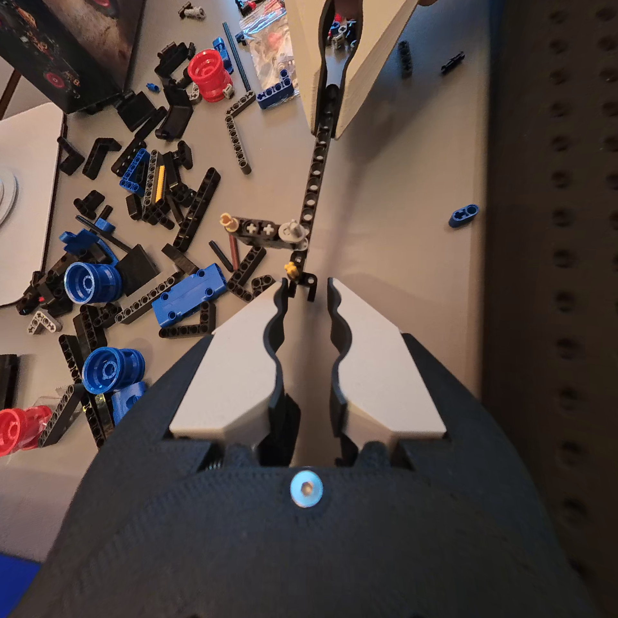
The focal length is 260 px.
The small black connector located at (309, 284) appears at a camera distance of 0.143 meters.
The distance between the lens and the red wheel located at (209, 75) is 0.212 meters.
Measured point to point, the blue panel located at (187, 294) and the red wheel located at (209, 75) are 0.183 meters apart.
